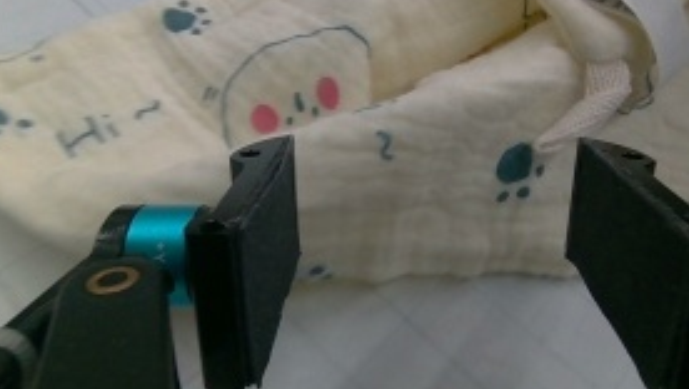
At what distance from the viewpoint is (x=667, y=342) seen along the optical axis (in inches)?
2.70

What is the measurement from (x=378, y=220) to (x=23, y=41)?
13.1cm

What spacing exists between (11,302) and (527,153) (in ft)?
0.39

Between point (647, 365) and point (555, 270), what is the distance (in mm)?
67

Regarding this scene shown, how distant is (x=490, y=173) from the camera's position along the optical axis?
118mm

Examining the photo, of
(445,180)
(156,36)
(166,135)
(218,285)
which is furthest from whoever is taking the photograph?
(156,36)

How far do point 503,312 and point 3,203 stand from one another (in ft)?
0.40

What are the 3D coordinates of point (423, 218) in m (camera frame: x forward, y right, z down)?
(0.118, 0.017, 0.005)

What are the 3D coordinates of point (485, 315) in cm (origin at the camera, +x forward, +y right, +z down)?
(13.6, 3.6, 3.0)

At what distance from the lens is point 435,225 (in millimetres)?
121

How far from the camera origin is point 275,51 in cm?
15.3

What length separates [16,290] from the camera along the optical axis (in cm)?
12.6

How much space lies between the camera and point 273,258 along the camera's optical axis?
0.08m

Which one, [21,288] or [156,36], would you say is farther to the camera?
[156,36]

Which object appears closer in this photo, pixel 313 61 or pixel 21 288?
pixel 21 288

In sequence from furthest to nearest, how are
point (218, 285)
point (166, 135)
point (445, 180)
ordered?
point (166, 135)
point (445, 180)
point (218, 285)

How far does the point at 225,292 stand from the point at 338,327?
63 millimetres

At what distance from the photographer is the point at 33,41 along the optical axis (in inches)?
6.71

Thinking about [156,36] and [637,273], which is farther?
[156,36]

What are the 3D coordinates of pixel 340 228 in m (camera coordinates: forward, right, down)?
(0.110, -0.001, 0.007)

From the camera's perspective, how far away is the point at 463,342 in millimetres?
131

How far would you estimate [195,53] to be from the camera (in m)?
0.16

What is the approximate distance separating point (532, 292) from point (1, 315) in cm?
12.2
